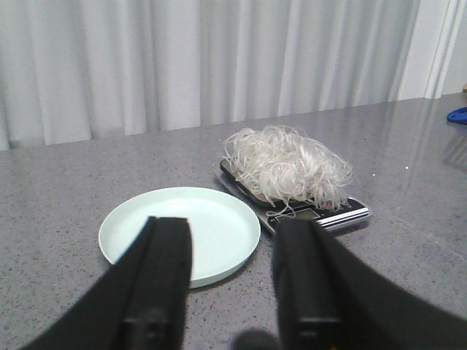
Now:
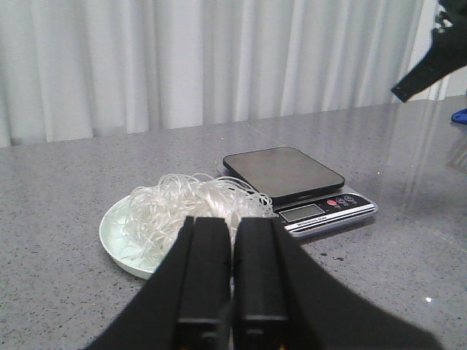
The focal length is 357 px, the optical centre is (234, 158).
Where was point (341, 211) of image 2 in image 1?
[336, 216]
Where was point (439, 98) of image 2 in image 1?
[435, 97]
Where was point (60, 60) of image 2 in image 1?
[57, 64]
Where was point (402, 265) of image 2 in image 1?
[395, 269]
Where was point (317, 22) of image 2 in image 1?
[314, 22]
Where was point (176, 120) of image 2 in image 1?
[174, 121]
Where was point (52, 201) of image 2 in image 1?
[51, 206]
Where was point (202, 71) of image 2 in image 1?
[199, 72]
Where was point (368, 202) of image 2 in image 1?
[363, 206]
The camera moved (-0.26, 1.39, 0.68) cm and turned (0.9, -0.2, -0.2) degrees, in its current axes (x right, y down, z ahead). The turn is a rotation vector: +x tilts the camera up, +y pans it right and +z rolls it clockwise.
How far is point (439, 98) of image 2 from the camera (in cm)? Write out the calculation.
In image 1: (435, 97)
Lens distortion: small
Without the rotation = (435, 97) rotated by (-0.9, 0.2, 0.2) degrees = (436, 103)
Disparity in y = 103 - 98 = 5 px, too small to triangulate
Depth ~ 117.6 cm
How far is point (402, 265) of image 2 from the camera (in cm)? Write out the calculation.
In image 1: (395, 269)
Lens distortion: small
Without the rotation = (395, 269) rotated by (-0.9, 0.2, 0.2) degrees = (397, 276)
Disparity in y = 276 - 265 = 11 px
Pixels from centre = 276 - 158 = 118 px
Depth = (focal length * move down - pixels from centre * move ahead) / disparity = (357 * 1.39 - 118 * 0.68) / 11 = (496.23 - 80.24) / 11 = 415.99 / 11 = 37.8 cm
